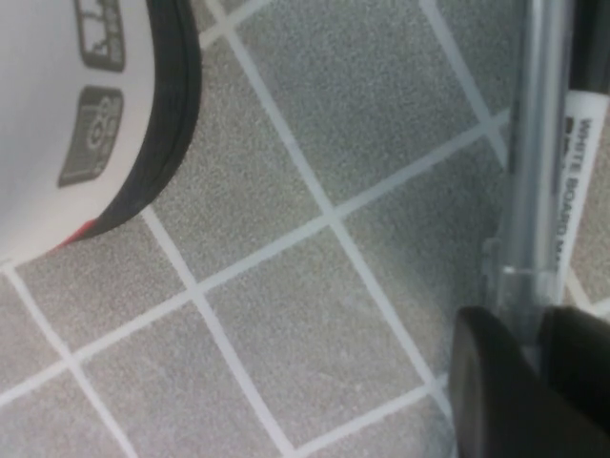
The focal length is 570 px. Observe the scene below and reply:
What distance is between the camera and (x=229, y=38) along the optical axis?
0.424 ft

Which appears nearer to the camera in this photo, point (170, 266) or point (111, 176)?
point (111, 176)

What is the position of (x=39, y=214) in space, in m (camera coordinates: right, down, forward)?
(-0.037, -0.003, 0.083)

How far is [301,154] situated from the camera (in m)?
0.132

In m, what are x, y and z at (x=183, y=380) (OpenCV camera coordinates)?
(-0.029, 0.037, 0.146)

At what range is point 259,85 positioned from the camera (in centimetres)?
13.0

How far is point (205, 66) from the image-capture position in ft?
0.430

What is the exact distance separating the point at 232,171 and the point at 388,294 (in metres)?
0.047

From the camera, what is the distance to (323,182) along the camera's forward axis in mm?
132

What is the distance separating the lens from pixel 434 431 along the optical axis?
0.141 metres

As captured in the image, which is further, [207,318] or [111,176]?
[207,318]

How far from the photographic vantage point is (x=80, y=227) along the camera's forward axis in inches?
4.14

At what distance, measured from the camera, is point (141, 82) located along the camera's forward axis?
0.098 m

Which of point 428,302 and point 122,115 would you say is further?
point 428,302

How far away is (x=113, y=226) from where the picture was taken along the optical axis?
0.135 meters

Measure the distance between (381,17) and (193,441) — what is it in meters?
0.112

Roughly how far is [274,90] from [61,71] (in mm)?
62

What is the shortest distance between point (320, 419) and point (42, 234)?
0.276ft

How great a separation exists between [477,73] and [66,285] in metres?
0.109

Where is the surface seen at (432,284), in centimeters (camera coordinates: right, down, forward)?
(3.1, 1.1, 13.3)

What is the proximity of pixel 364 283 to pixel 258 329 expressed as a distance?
0.093 ft
